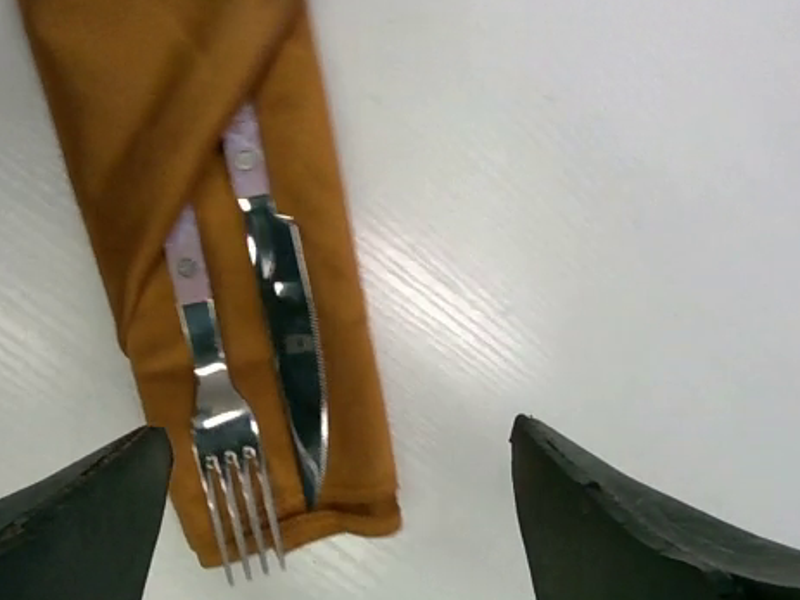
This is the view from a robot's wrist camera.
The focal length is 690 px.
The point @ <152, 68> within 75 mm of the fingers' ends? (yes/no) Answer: No
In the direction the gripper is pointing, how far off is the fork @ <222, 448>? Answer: About 51 mm
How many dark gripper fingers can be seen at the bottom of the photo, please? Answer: There are two dark gripper fingers.
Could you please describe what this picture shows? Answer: A fork and a knife with pale pinkish-purple handles are tucked into a folded orange-brown cloth on a white surface.
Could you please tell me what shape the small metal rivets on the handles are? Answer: Small and round
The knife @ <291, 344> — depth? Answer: About 246 mm
